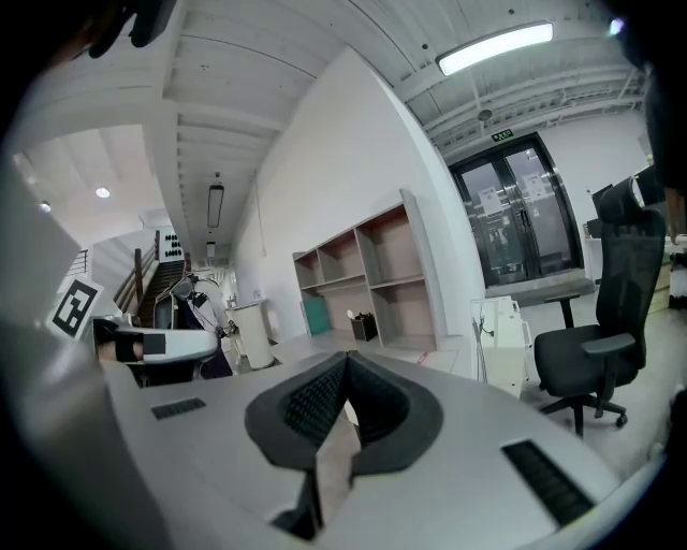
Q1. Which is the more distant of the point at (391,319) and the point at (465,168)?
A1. point at (465,168)

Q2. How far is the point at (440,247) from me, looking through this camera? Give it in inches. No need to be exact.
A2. 23

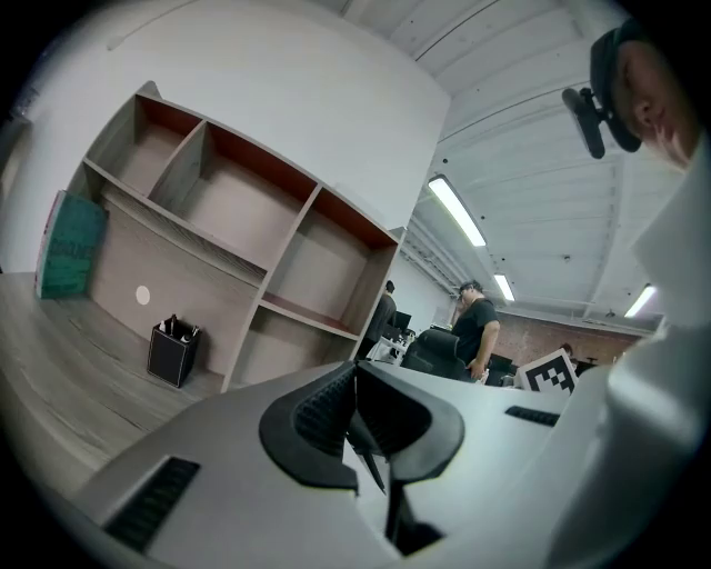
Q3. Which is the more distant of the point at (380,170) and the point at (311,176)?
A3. point at (380,170)

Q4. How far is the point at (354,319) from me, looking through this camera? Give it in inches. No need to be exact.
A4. 18

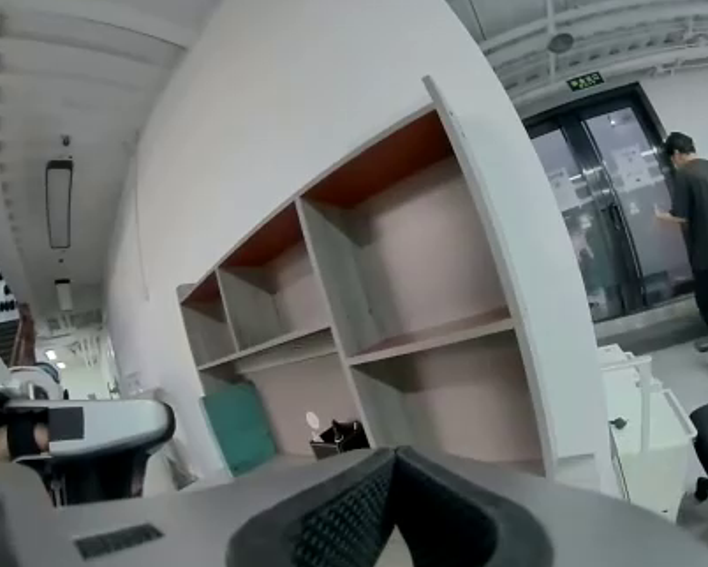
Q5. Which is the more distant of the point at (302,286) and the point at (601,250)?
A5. point at (601,250)

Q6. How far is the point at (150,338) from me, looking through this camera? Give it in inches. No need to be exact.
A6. 62

